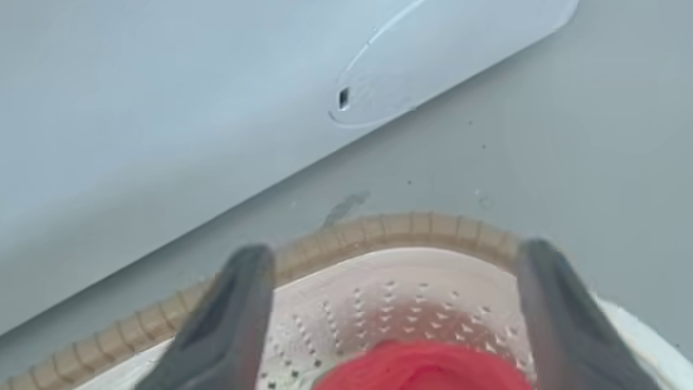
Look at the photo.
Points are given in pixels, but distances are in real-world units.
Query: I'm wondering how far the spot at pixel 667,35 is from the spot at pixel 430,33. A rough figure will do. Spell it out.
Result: twenty-three centimetres
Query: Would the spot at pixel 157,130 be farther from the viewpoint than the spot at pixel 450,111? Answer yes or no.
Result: no
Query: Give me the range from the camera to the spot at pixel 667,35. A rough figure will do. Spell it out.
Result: forty centimetres
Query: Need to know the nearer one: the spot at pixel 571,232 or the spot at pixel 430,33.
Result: the spot at pixel 430,33
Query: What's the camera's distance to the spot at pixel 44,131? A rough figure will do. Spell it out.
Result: twenty centimetres
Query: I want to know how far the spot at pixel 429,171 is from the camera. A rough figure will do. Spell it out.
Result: thirty-eight centimetres
